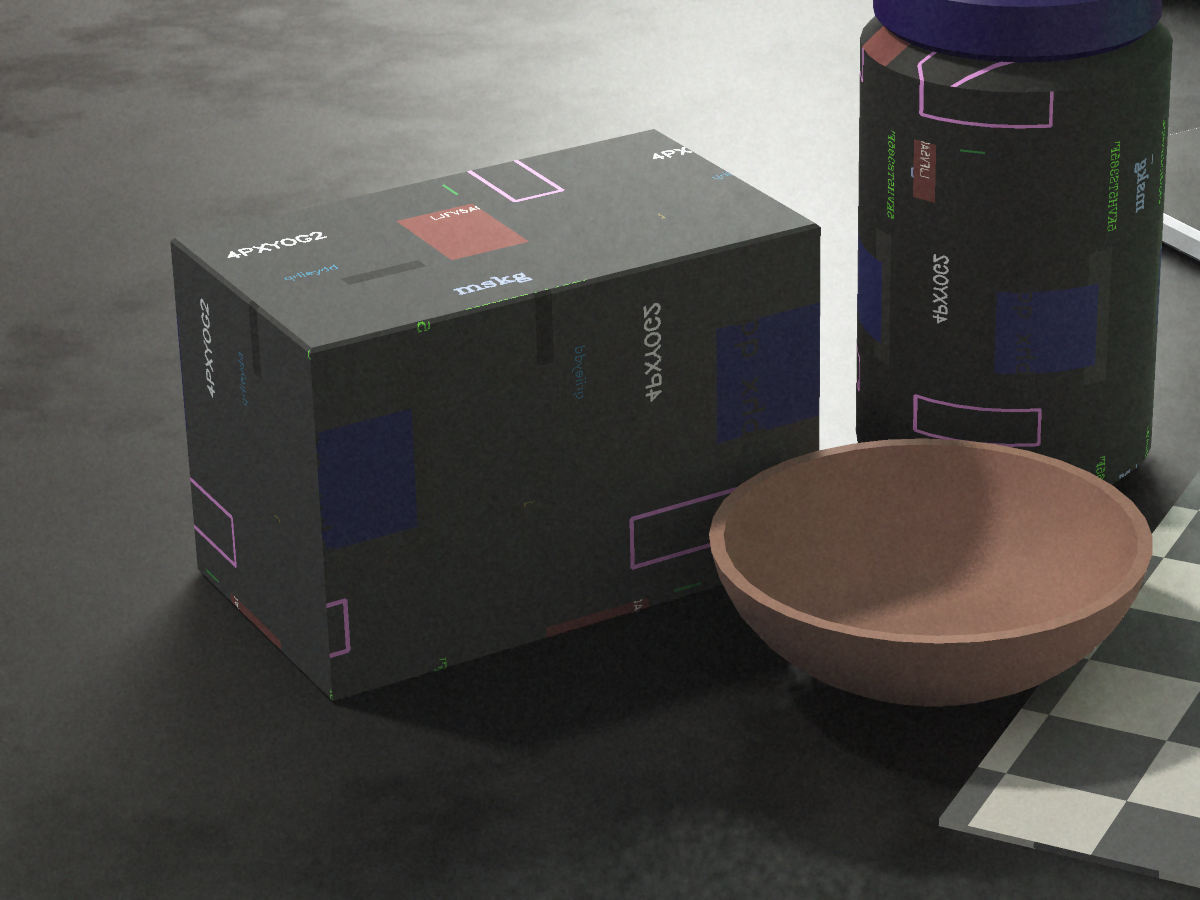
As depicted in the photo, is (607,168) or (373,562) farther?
(607,168)

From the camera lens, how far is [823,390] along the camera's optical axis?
0.84 meters

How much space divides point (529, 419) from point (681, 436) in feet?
0.13

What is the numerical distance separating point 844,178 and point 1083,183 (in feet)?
0.75

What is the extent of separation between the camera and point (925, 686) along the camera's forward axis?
26.54 inches

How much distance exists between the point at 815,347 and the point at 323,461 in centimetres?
11.6

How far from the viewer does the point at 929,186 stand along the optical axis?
0.74 meters

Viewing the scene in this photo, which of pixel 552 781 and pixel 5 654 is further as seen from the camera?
pixel 5 654

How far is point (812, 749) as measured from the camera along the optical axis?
0.69m

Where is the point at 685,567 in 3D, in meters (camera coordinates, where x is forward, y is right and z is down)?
(0.741, 0.018, 0.025)

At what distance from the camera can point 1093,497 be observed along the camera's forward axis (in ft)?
2.37

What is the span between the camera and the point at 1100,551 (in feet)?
2.36

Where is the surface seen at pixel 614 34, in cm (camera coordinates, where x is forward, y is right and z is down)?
(107.6, 0.5, -13.0)

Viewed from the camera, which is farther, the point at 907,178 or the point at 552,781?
the point at 907,178

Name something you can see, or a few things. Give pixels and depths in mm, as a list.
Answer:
- bowl (930, 566): 739 mm

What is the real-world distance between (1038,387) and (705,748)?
0.414 ft

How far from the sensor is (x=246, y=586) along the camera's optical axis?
2.413 feet

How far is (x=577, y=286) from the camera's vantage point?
0.70 m
